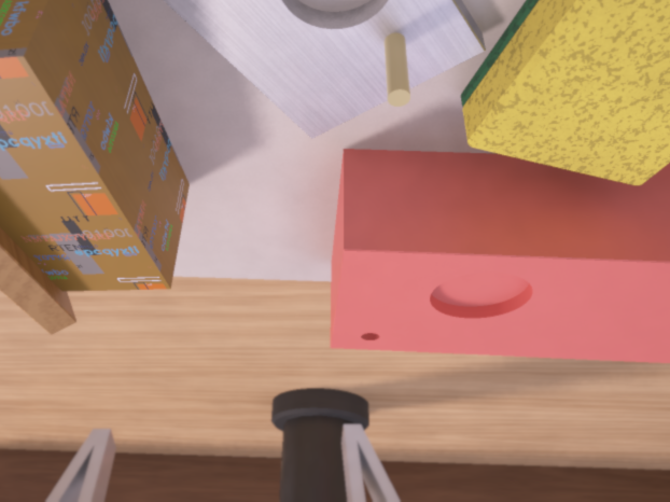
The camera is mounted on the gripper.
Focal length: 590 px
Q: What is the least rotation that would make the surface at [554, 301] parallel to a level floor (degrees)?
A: ~0 deg.
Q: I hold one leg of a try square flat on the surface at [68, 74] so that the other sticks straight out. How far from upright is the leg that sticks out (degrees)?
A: ~90 deg.
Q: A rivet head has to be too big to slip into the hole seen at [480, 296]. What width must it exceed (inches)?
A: ~1.7 inches.
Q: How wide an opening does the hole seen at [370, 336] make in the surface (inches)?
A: ~0.4 inches.
